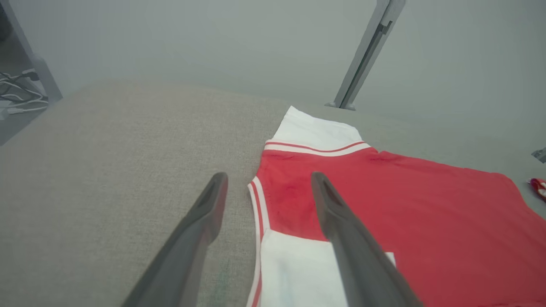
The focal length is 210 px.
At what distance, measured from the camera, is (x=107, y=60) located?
0.605 m

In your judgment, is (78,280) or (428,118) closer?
(78,280)

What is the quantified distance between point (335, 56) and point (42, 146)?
2.197 ft

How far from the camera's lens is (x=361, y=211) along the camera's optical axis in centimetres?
24.2

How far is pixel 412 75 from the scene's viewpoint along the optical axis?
0.658 m

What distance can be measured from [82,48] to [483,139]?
1.107m

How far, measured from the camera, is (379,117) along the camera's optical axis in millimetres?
434

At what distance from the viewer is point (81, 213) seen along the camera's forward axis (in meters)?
0.187

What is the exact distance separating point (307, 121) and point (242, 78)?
1.304ft

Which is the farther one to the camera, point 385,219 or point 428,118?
point 428,118

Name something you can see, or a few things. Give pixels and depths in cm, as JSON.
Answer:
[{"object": "collar", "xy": [257, 205], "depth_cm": 22.0}]

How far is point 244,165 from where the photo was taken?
25.9cm

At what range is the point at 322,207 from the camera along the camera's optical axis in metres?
0.088

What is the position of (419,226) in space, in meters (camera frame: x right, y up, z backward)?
(0.172, -0.074, -0.244)

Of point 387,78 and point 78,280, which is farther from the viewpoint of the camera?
point 387,78

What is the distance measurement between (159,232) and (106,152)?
0.431 feet

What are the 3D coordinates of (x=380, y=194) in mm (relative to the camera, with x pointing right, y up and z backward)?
(137, -39, -266)

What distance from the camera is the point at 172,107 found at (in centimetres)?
32.4
